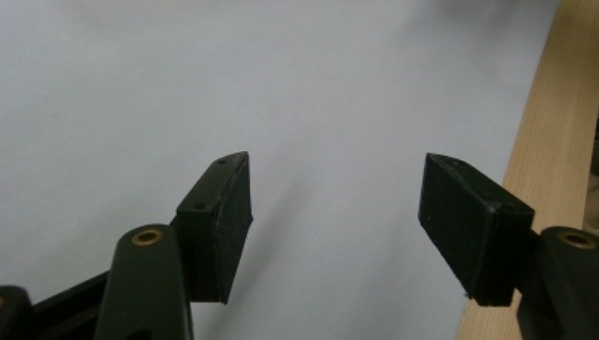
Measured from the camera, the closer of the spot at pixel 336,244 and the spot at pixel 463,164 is the spot at pixel 463,164.
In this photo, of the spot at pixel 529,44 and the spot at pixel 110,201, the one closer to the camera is the spot at pixel 110,201.
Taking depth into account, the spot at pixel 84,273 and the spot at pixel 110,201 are three centimetres apart.
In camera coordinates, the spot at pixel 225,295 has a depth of eight centimetres.
